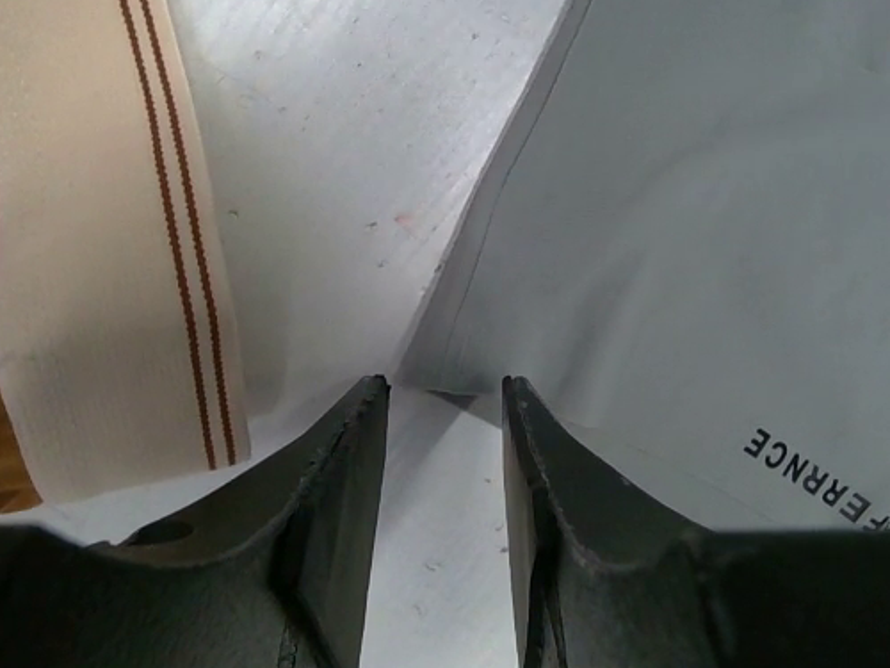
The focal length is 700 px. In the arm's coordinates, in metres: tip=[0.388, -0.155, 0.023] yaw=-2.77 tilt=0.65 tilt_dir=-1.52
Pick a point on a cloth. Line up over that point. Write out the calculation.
Cloth: pixel (107, 326)
Going straight down, the gripper lands at: (437, 367)
Error right in the picture ≈ -0.060 m
Error up in the picture ≈ 0.023 m
Picture right, in the arm's axes = (cos(yaw), sin(yaw)) = (cos(-2.77), sin(-2.77)) = (-0.932, -0.363)
Picture up, in the arm's axes = (-sin(yaw), cos(yaw)) = (0.363, -0.932)
Move = error right * picture right + error up * picture up = -0.060 * (-0.932, -0.363) + 0.023 * (0.363, -0.932) = (0.064, 0.000) m
New position = tip + move = (0.388, -0.155) + (0.064, 0.000) = (0.452, -0.155) m
Distance to move = sqrt(0.064^2 + 0.000^2) = 0.064 m
Already lined up (within 0.02 m)? 0.064 >= 0.02, so no
